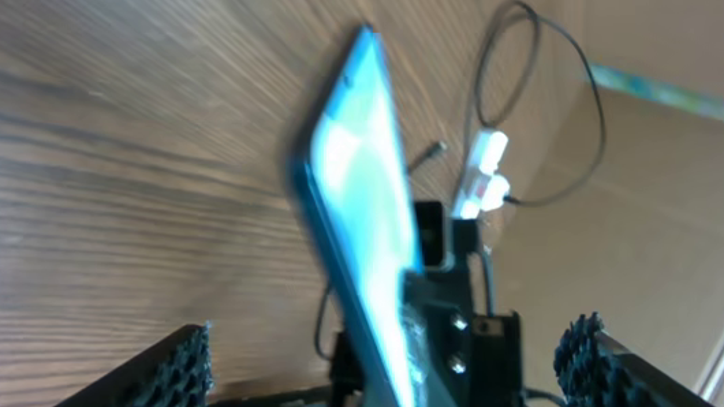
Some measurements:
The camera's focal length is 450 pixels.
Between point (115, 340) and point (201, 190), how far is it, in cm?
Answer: approx. 11.5 centimeters
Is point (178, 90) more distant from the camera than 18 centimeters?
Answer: yes
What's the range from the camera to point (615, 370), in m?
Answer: approx. 0.071 meters
